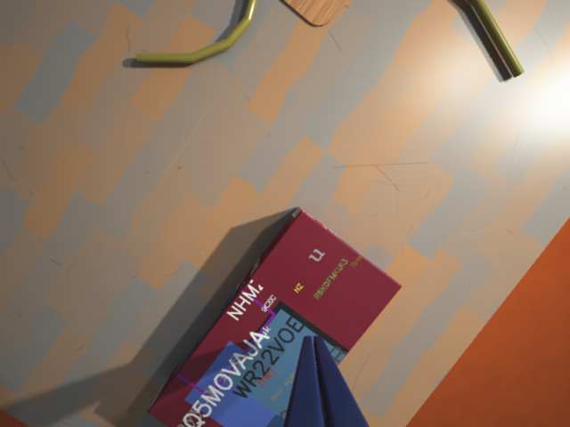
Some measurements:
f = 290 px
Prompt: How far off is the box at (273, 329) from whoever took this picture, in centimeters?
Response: It's 16.4 centimeters away.

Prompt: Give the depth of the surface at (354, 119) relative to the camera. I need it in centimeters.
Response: Its depth is about 18.1 centimeters.

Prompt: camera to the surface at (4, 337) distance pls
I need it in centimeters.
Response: Around 19.2 centimeters.

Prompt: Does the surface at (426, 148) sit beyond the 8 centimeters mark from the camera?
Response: yes

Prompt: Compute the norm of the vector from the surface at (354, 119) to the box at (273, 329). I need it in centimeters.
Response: They're about 13.5 centimeters apart.

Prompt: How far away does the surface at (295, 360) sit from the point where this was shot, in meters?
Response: Roughly 0.166 meters.

